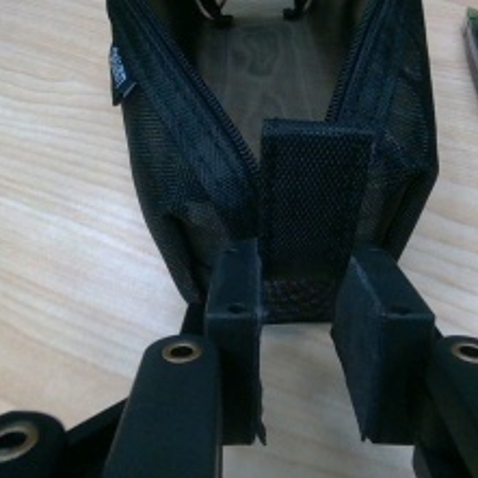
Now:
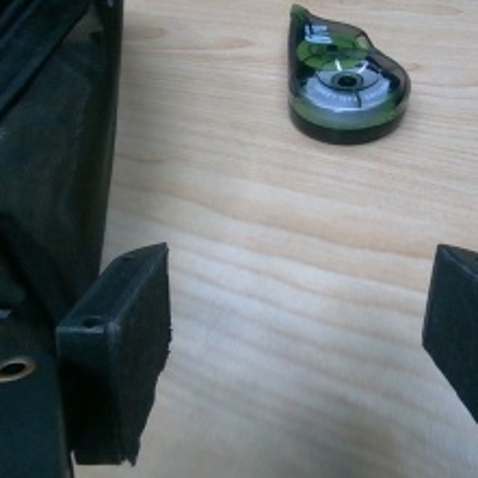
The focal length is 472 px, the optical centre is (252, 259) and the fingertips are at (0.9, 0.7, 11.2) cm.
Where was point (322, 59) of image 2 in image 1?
out of view
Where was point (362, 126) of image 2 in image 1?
out of view
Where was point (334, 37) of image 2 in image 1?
out of view
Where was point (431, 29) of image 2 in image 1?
out of view
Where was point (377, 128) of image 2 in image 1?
out of view
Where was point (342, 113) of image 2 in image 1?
out of view
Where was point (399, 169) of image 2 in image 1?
out of view
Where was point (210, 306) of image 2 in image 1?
[459, 308]
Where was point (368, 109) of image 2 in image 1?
out of view
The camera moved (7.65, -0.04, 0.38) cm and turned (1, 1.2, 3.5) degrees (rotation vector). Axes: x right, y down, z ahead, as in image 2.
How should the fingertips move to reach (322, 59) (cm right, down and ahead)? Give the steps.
Same point in image 1: out of view, so can't triangulate
Depth by eye ≈ 20.0 cm
Right of the camera = (x - centre x) * depth / focal length = (322 - 252) * 20.0 / 472 = 3.0 cm
Down from the camera = (y - centre y) * depth / focal length = (59 - 259) * 20.0 / 472 = -8.5 cm
From the fingertips = (right, down, depth) - fingertips = (3.0, -8.5, 20.0) - (0.9, 0.7, 11.2) = (2.1, -9.2, 8.8) cm
Between the fingers? no
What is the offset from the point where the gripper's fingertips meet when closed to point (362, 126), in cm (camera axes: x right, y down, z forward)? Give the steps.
Same point in image 1: out of view, so can't triangulate
Depth by eye ≈ 18.0 cm
Right of the camera = (x - centre x) * depth / focal length = (362 - 252) * 18.0 / 472 = 4.2 cm
Down from the camera = (y - centre y) * depth / focal length = (126 - 259) * 18.0 / 472 = -5.1 cm
From the fingertips = (right, down, depth) - fingertips = (4.2, -5.1, 18.0) - (0.9, 0.7, 11.2) = (3.3, -5.8, 6.8) cm
Between the fingers? no
